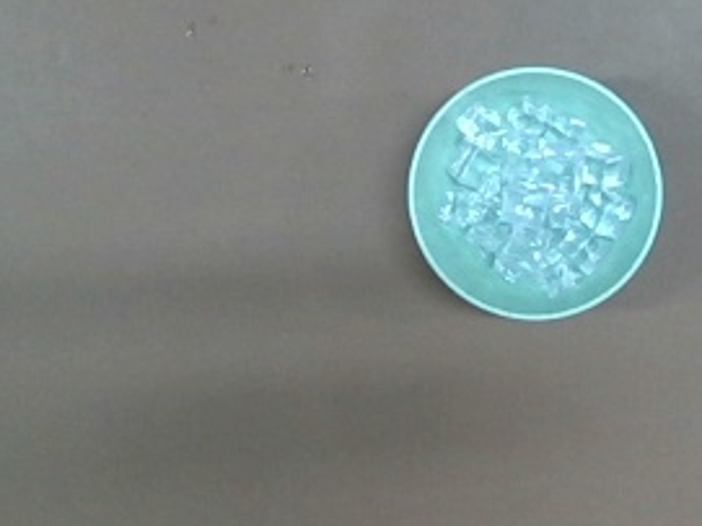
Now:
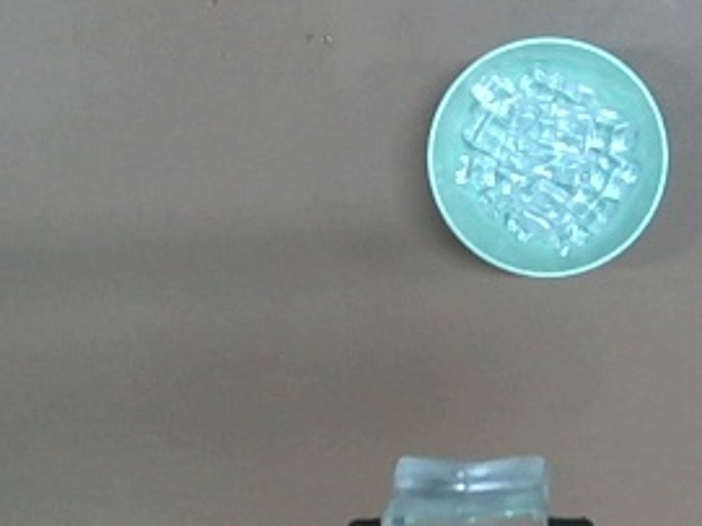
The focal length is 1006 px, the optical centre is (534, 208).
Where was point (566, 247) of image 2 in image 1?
[555, 288]
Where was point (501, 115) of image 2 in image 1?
[487, 149]
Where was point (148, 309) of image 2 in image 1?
[123, 351]
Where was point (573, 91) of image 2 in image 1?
[563, 124]
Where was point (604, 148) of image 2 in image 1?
[596, 184]
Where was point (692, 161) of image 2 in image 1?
[691, 197]
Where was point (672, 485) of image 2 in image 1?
out of view
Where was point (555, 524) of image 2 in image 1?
on the gripper
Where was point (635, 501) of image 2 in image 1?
out of view
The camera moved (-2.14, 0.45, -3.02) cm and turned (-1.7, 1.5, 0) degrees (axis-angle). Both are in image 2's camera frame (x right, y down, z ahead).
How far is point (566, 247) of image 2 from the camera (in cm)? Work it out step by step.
Match in image 1: (555, 288)
Lens distortion: small
With the camera's turn undone = (555, 288) rotated by (1.7, -1.5, 0) degrees = (529, 258)
Parallax in x = 529 - 566 = -37 px
Pixels from centre = 529 - 534 = -5 px
Depth = (focal length × move right - pixels from centre × move ahead) / parallax = (1006 × (-2.14) - (-5) × (-3.02)) / (-37) = (-2152.84 - 15.1) / (-37) = -2167.94 / (-37) = 58.6 cm
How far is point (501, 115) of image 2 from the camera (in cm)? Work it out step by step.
Match in image 1: (487, 149)
Lens distortion: small
With the camera's turn undone = (487, 149) rotated by (1.7, -1.5, 0) degrees = (460, 119)
Parallax in x = 460 - 501 = -41 px
Pixels from centre = 460 - 534 = -74 px
Depth = (focal length × move right - pixels from centre × move ahead) / parallax = (1006 × (-2.14) - (-74) × (-3.02)) / (-41) = (-2152.84 - 223.48) / (-41) = -2376.32 / (-41) = 58.0 cm
